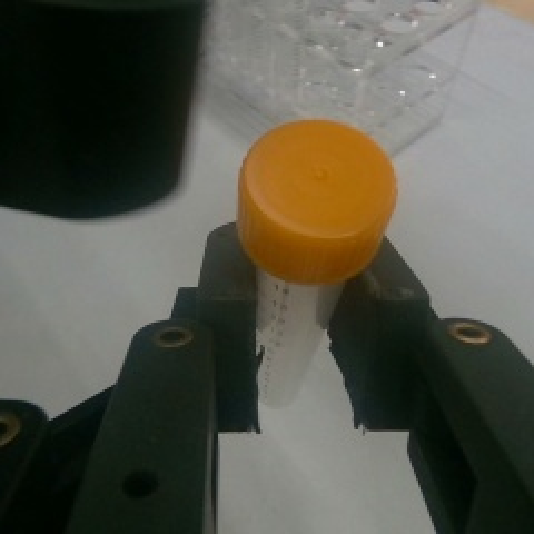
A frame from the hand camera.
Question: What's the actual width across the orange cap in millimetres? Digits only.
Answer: 23

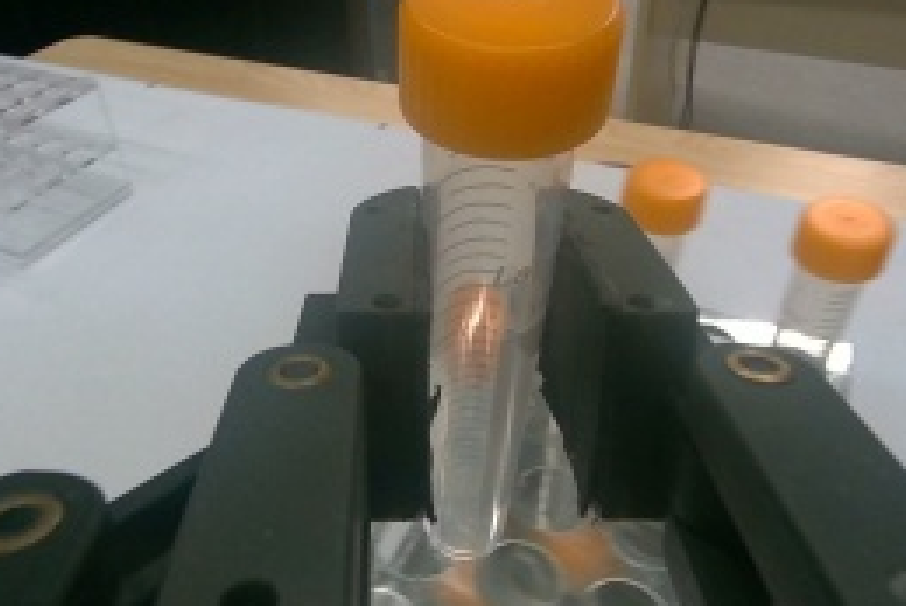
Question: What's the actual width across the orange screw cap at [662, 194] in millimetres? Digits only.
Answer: 20

